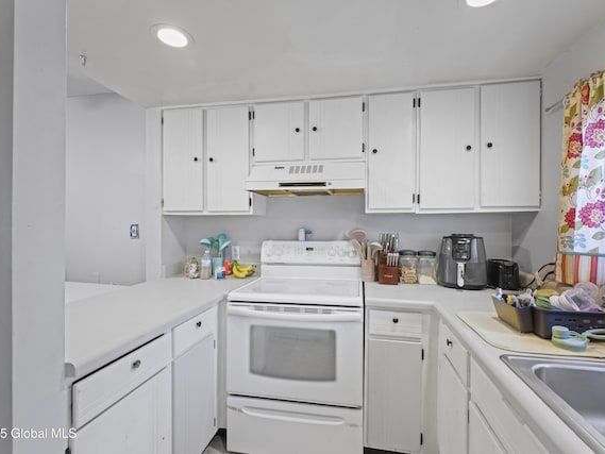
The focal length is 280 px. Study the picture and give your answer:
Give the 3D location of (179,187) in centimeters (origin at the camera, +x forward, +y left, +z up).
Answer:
(220, 97, 31)

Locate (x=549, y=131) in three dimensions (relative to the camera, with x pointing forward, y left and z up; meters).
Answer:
(1.64, -1.49, 0.58)

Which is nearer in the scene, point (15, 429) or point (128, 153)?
point (15, 429)

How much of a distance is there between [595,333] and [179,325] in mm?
1715

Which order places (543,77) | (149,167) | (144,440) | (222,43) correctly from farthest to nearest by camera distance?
(149,167) → (543,77) → (222,43) → (144,440)

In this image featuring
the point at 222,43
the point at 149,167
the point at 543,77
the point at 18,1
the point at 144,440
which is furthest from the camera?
the point at 149,167

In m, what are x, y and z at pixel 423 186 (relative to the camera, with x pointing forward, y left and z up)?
(1.86, -0.83, 0.28)

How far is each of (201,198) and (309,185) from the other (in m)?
0.91

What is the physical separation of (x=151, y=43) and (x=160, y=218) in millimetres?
1240

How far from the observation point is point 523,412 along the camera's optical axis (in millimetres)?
685

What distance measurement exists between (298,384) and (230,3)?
6.12 feet

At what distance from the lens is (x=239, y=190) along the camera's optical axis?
2109mm

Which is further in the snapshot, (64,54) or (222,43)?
(222,43)

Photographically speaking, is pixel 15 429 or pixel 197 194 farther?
pixel 197 194

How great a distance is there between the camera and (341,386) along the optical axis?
1.50m

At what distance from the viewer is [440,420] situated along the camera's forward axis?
4.59 feet

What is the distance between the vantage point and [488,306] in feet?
4.70

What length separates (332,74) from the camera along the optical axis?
1.71 meters

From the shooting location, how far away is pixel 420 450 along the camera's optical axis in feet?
4.97

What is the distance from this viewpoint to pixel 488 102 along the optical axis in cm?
176

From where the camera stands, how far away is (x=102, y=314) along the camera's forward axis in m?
1.33

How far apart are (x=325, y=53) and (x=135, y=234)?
2.10 meters

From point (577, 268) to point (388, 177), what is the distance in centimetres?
109
